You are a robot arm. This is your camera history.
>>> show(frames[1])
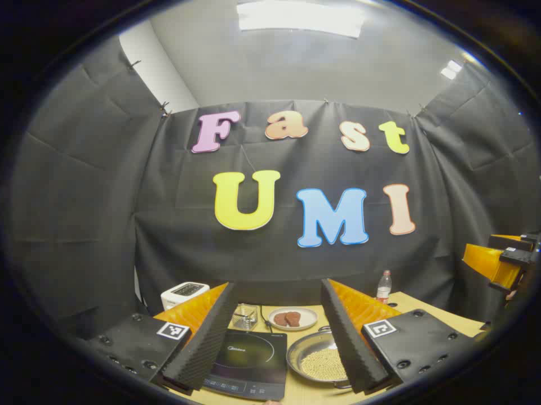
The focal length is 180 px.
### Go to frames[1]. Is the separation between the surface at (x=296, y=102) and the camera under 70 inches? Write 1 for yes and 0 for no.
1

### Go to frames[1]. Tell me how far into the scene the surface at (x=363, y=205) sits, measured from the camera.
The depth is 34.4 inches.

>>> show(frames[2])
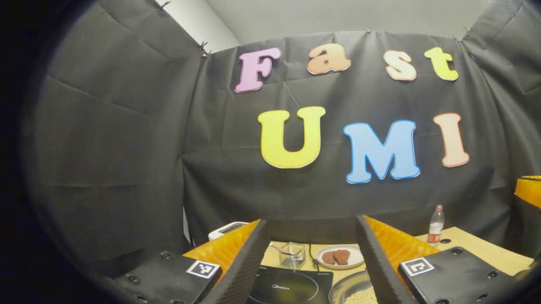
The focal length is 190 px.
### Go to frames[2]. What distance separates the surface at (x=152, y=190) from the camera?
Somewhere near 32.9 inches.

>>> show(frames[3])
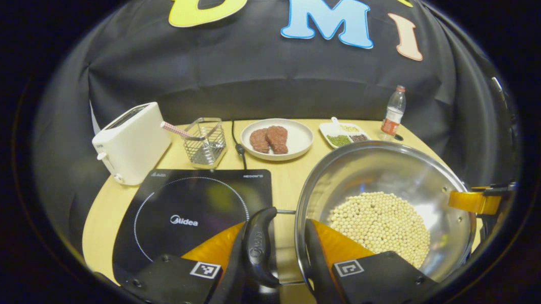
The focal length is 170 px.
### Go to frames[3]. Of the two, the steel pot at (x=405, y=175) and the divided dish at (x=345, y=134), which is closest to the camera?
The nearer one is the steel pot.

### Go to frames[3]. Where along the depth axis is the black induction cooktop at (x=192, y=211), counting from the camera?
Approximately 9.1 inches.

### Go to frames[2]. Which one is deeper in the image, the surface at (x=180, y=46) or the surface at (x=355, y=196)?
The surface at (x=180, y=46) is farther.

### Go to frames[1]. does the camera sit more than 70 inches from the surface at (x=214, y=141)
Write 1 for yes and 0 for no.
0

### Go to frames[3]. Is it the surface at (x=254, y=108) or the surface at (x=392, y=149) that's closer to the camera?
The surface at (x=392, y=149).

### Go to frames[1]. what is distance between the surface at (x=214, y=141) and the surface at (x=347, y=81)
My estimate is 85.0 inches.

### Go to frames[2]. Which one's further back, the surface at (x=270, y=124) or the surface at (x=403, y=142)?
The surface at (x=270, y=124) sits farther back.

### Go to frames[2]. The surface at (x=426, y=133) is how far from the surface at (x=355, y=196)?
20.5 inches or so.

